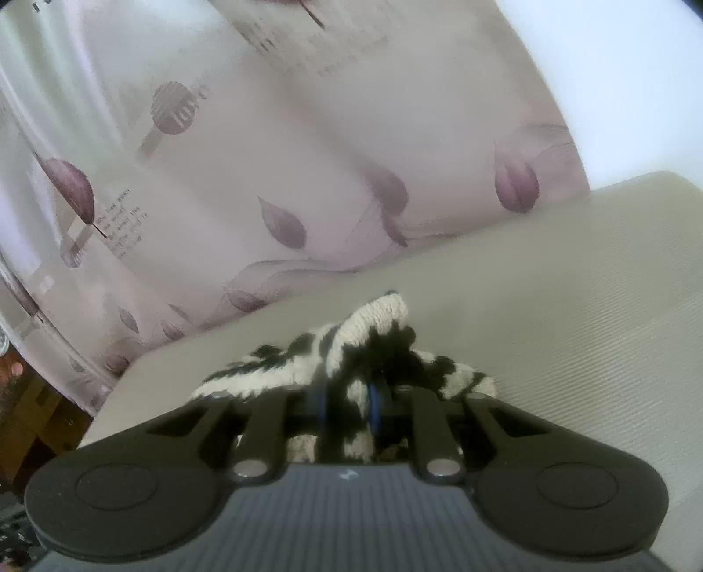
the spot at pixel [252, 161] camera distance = 0.373 m
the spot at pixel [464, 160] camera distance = 0.312 m
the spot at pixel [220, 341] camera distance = 0.506 m
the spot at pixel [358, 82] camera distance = 0.260 m
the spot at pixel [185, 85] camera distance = 0.311 m
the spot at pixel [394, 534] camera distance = 0.041 m
